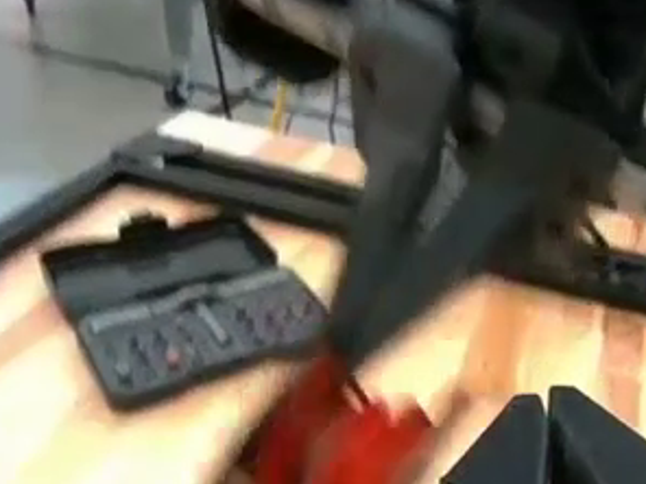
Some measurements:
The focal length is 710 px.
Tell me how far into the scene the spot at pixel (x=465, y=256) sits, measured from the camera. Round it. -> 0.16 meters.
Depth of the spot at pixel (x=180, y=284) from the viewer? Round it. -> 0.56 meters.
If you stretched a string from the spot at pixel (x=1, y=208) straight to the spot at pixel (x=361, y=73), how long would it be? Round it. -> 2.11 meters.
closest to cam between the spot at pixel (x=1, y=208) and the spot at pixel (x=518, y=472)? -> The spot at pixel (x=518, y=472).
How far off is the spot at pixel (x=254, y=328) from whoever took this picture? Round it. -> 0.51 meters.
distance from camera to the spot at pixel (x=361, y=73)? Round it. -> 0.18 meters.
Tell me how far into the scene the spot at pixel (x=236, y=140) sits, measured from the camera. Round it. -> 0.79 meters.
